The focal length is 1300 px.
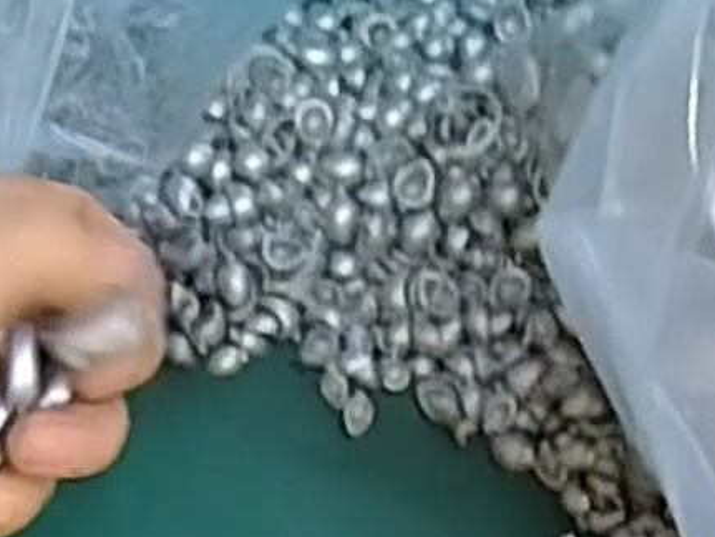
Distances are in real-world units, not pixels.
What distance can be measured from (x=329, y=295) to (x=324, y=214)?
0.022 metres

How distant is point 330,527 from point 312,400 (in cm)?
3.6

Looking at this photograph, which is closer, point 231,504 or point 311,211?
point 231,504

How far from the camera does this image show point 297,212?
0.350 metres

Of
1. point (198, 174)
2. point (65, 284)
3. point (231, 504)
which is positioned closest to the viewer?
point (65, 284)

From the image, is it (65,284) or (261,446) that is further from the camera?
(261,446)

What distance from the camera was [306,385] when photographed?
1.106 ft

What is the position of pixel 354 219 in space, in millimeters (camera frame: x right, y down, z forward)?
(-1, -13, 344)

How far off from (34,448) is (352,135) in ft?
0.448

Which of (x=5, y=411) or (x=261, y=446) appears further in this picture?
(x=261, y=446)

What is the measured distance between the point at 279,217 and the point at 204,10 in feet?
0.273

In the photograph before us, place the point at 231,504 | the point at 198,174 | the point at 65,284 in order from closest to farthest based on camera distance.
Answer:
the point at 65,284
the point at 231,504
the point at 198,174

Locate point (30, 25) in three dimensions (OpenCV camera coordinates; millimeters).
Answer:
(-84, -62, 328)

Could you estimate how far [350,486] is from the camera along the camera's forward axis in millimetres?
324

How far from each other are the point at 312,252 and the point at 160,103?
2.61 inches

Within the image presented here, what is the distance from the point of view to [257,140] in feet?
1.171

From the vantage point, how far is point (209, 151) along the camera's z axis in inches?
13.72

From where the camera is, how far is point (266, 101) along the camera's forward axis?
1.191ft

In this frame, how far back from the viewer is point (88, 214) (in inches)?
10.82

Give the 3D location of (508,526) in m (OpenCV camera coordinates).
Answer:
(0.037, 0.064, 0.325)

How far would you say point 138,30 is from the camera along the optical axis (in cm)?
38.3

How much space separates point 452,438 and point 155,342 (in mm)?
95

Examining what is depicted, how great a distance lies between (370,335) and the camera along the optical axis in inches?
13.48
